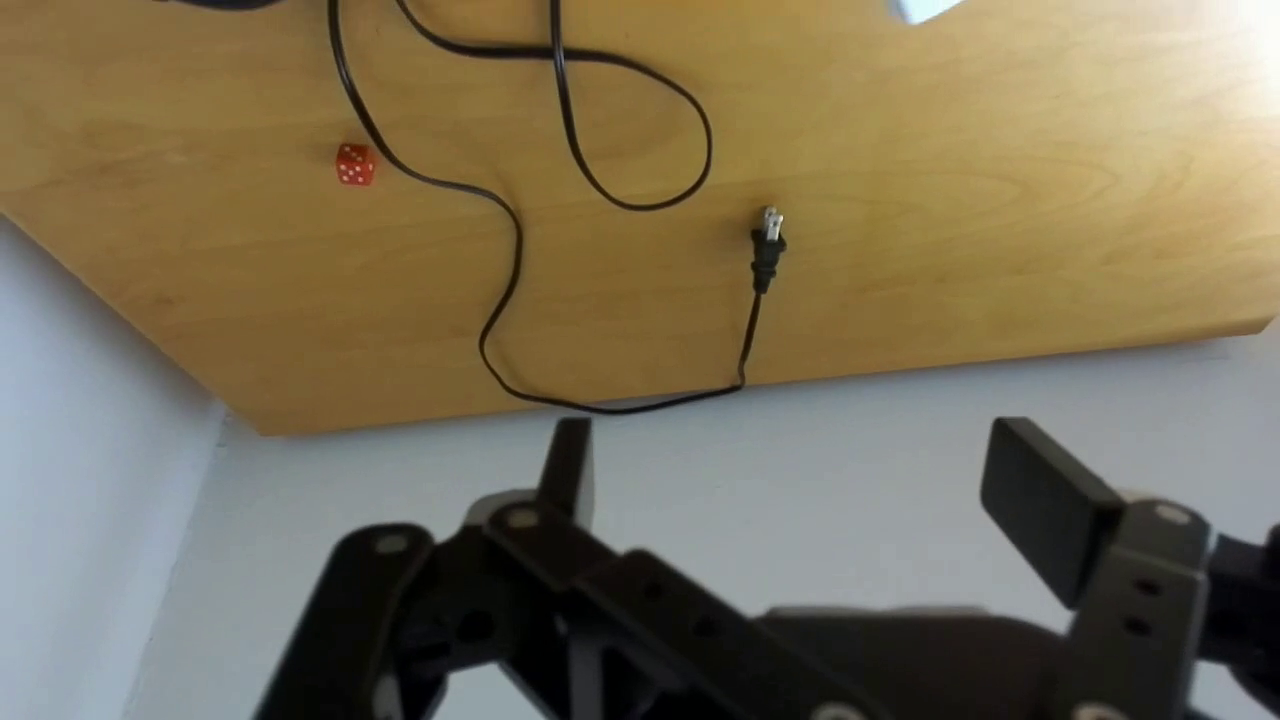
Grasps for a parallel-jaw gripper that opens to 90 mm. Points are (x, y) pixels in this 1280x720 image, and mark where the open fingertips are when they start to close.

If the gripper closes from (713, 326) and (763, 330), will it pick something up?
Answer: No

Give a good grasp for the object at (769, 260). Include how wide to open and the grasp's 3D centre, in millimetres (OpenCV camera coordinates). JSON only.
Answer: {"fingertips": [[726, 273], [783, 275]], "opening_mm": 37, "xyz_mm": [72, -57, 476]}

